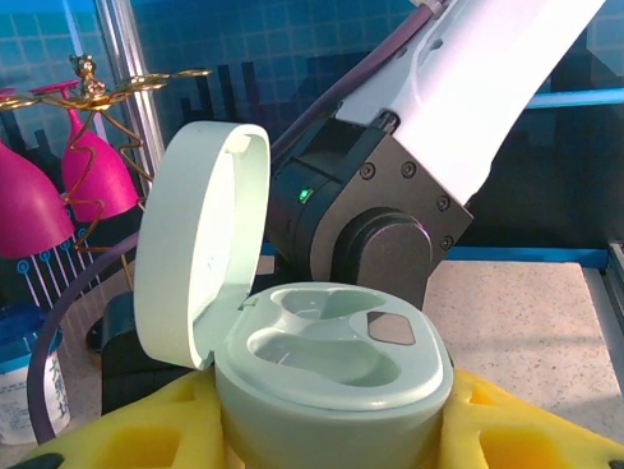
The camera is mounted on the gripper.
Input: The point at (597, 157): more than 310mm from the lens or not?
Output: Yes.
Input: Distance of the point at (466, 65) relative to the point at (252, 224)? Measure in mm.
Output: About 123mm, straight-line.
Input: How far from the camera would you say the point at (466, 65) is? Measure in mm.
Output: Estimated at 190mm.
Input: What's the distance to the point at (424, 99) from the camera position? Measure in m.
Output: The depth is 0.186m.
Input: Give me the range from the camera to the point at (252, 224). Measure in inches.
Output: The point at (252, 224) sits about 4.5in away.
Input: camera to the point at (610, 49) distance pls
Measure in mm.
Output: Its depth is about 598mm.
